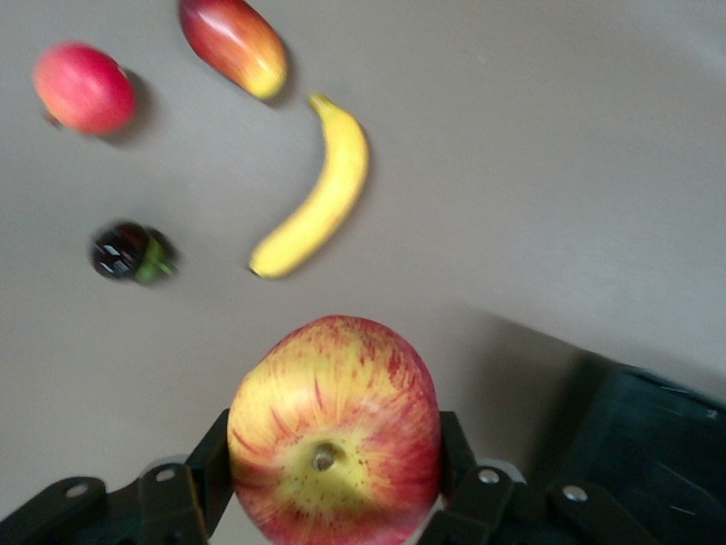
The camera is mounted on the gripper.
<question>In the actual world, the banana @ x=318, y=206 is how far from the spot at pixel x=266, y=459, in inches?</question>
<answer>Roughly 12.7 inches in a straight line.</answer>
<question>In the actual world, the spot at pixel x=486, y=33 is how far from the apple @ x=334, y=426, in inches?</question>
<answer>Roughly 17.3 inches in a straight line.</answer>
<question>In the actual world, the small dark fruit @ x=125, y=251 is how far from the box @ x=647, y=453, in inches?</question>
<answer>Roughly 22.8 inches in a straight line.</answer>
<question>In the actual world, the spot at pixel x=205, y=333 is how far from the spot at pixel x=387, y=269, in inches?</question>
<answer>Roughly 8.3 inches in a straight line.</answer>
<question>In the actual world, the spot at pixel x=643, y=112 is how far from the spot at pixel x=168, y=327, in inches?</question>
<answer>Roughly 21.3 inches in a straight line.</answer>
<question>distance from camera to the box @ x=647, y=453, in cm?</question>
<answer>It's 46.6 centimetres away.</answer>
